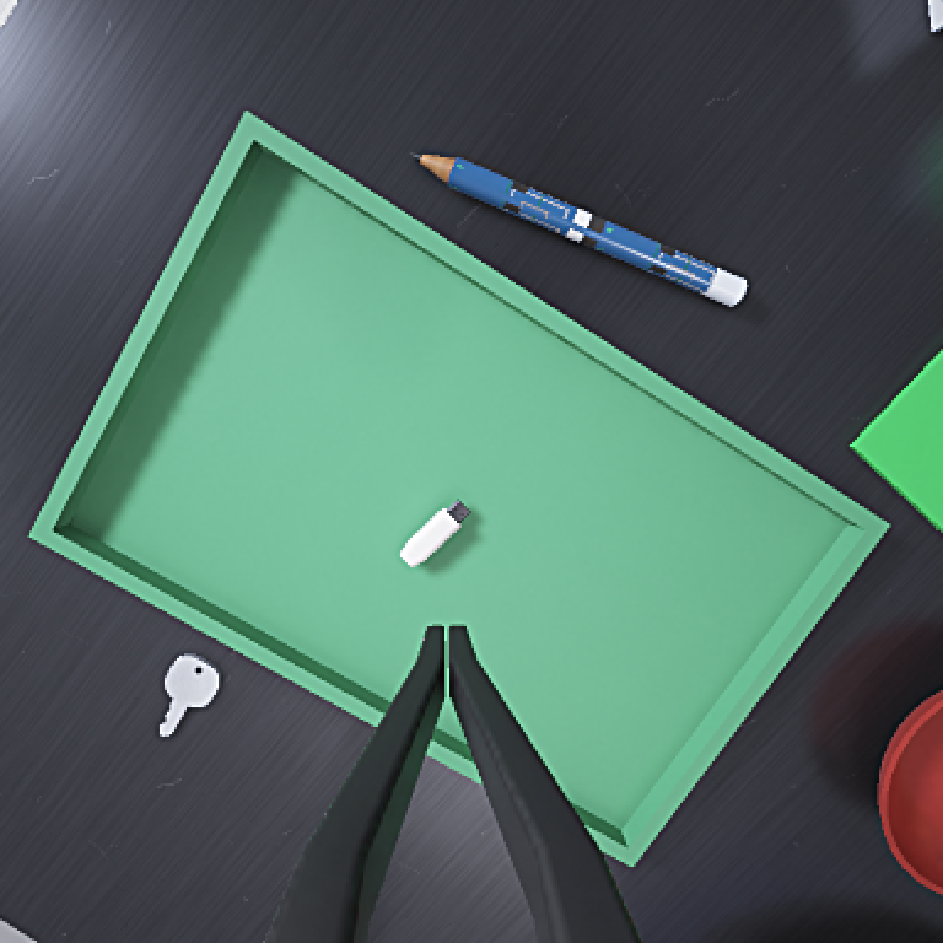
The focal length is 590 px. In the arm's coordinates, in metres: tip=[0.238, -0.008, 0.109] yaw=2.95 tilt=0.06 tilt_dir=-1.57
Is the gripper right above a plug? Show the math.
Plug: pixel (435, 534)
Spot straight below the gripper: (447, 530)
Offset right in the image ≈ -0.006 m
Offset up in the image ≈ -0.001 m
Image right, in the arm's axes = (cos(yaw), sin(yaw)) = (cos(2.95), sin(2.95)) = (-0.982, 0.190)
Image up, in the arm's axes = (-sin(yaw), cos(yaw)) = (-0.190, -0.982)
Move = offset right × image right + offset up × image up = -0.006 × (-0.982, 0.190) + (-0.001) × (-0.190, -0.982) = (0.006, 0.000) m
New position = tip + move = (0.238, -0.008) + (0.006, 0.000) = (0.244, -0.008) m
Length of the move = √(0.006² + 0.000²) = 0.006 m
Lined up (within 0.02 m)? 0.006 < 0.02, so yes
